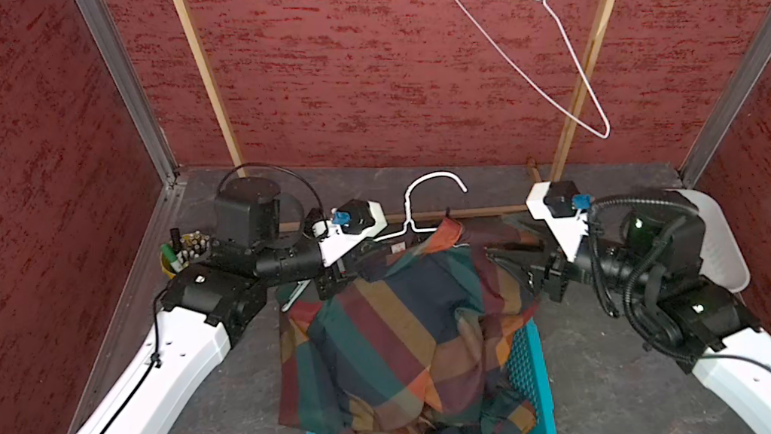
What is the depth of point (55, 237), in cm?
87.2
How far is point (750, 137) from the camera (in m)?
1.070
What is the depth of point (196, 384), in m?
0.507
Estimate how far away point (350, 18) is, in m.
0.969
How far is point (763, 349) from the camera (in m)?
0.499
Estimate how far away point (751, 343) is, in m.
0.505
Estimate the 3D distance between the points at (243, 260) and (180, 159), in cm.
78.5
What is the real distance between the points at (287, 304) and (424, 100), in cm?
57.8
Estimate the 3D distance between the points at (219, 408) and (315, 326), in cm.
29.4
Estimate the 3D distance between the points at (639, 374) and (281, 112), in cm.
85.4
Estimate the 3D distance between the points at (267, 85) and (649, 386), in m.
0.899
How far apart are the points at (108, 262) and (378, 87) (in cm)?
61.7
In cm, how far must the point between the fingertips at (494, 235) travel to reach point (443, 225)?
6.6
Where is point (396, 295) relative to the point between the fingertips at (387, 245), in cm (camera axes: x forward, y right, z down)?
2.5, 1.1, 7.0
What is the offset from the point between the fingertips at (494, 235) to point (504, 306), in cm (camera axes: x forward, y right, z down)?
3.2, 1.8, 9.4
